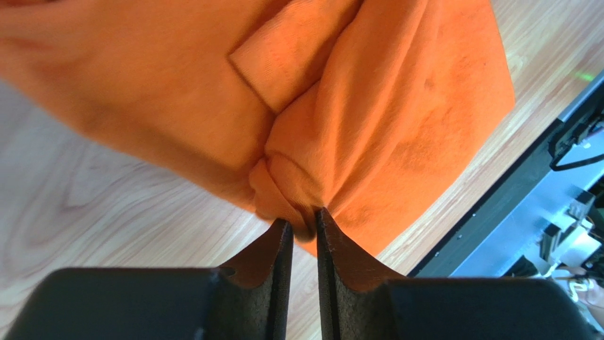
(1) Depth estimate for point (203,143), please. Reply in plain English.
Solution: From the lens, point (203,143) is about 13.1 centimetres away.
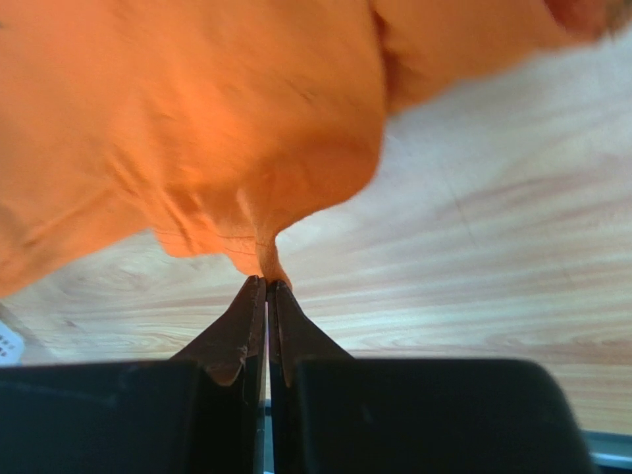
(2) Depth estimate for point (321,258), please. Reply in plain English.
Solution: From the lens, point (321,258) is about 24.3 centimetres away.
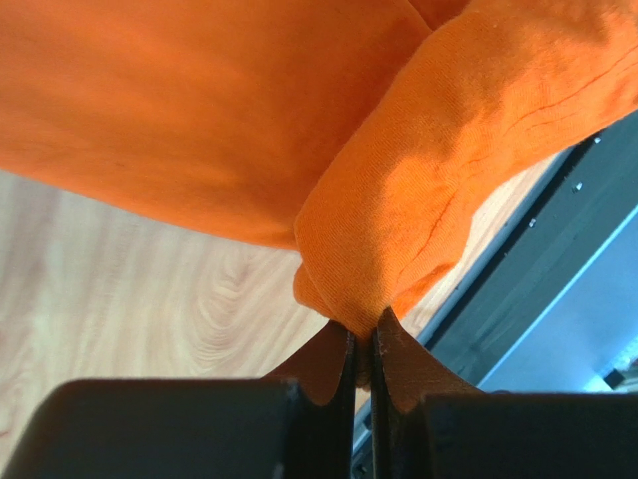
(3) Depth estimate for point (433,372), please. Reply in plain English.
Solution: From the lens, point (433,372) is about 7.8 centimetres away.
